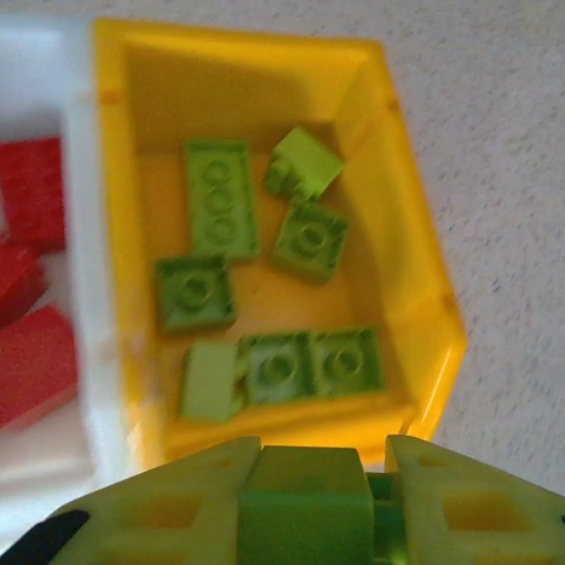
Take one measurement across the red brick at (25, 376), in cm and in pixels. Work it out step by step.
Actual span ≈ 3.7 cm
Edges: (1, 330), (45, 414)
Span in pixels = √((45 - 1)² + (414 - 330)²) = 95 px
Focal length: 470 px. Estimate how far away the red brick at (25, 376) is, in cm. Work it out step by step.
Depth = focal length × actual span / span in pixels = 470 × 3.7 / 95 = 18.3 cm
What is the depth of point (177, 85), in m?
0.19
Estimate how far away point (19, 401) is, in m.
0.17
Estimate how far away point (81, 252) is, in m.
0.15
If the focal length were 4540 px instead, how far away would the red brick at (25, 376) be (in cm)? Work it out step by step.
Depth = focal length × actual span / span in pixels = 4540 × 3.7 / 95 = 176.8 cm
